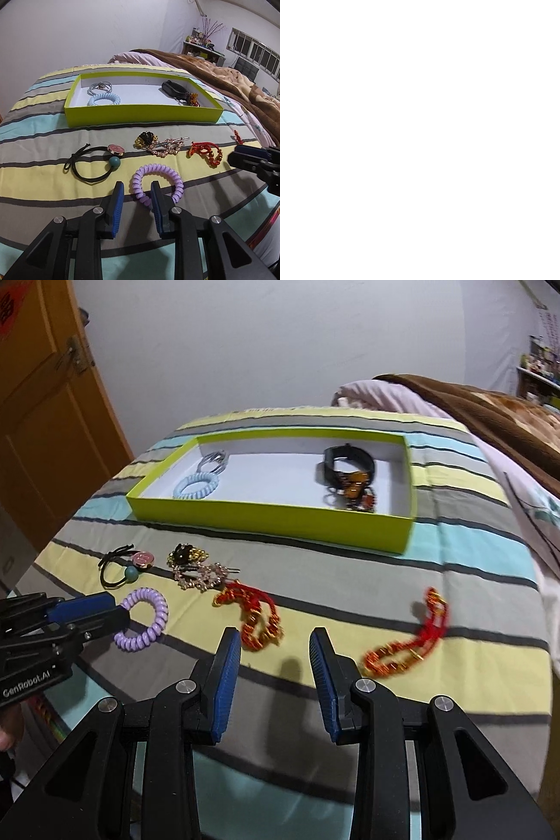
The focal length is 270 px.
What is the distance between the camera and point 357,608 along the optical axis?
16.0 cm

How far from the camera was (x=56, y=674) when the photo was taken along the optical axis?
9.7cm

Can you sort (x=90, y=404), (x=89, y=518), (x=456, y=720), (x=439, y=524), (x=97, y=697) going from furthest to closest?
1. (x=90, y=404)
2. (x=89, y=518)
3. (x=439, y=524)
4. (x=97, y=697)
5. (x=456, y=720)

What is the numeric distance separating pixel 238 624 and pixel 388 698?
0.375 feet

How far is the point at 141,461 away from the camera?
0.416 metres

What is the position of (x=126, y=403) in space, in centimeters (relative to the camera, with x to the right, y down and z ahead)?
(-80.4, -84.0, 105.7)

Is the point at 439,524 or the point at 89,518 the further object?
the point at 89,518

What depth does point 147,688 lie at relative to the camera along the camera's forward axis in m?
0.139

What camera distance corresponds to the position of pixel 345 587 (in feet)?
0.564

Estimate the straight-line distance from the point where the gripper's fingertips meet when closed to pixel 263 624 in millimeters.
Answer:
35

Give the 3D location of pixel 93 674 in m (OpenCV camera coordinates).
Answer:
(-0.139, 0.084, 0.147)

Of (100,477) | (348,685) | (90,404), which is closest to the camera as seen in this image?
(348,685)

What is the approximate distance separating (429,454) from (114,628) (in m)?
0.371

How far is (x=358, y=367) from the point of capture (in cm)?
108.6

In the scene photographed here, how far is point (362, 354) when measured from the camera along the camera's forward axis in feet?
3.382

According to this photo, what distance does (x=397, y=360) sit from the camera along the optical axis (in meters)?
1.044

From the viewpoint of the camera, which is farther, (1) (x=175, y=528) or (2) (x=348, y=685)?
(1) (x=175, y=528)

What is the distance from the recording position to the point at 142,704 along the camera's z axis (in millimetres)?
69

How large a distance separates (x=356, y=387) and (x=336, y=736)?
78.5cm

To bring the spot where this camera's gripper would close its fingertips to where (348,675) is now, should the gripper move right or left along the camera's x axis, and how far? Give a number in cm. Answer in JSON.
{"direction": "right", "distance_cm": 2.6}

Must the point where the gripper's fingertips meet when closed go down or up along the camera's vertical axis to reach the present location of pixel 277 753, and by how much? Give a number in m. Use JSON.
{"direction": "down", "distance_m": 0.056}

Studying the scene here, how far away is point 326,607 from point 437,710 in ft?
0.349

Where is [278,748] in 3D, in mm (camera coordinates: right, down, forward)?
(0, 95, 109)

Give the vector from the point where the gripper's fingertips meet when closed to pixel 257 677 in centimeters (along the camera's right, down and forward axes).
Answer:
(-1.0, 2.6, 1.1)

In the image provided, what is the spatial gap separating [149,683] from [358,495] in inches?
8.27

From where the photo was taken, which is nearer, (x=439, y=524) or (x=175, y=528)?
(x=439, y=524)

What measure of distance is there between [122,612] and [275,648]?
11.3cm
